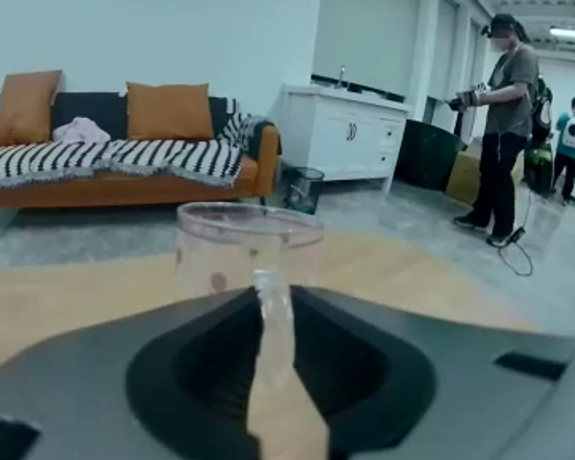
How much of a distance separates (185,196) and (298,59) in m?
1.406

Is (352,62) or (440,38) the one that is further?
(440,38)

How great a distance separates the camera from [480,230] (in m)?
1.606

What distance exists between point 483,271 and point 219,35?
2198mm

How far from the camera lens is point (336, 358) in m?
0.088

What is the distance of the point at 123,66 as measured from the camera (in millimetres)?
1075

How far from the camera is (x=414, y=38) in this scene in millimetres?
2142

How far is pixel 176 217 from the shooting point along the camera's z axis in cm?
126.5

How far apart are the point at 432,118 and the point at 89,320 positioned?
4.255m

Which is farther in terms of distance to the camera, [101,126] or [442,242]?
[442,242]

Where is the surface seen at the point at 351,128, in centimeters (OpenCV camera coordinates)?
(46.5, -71.1, 157.8)

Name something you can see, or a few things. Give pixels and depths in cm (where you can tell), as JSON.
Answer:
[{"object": "person", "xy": [504, 137]}, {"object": "white cabinet", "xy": [341, 131], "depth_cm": 155.1}, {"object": "orange couch", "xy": [112, 191], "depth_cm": 90.5}]

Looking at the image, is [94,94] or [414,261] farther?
[94,94]

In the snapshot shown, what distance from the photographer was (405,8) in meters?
1.869

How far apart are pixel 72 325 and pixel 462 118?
4.683 metres

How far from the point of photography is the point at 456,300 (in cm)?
32.9

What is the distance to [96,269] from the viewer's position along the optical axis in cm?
27.8

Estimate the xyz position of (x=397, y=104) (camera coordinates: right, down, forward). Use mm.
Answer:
(903, -967, 1655)
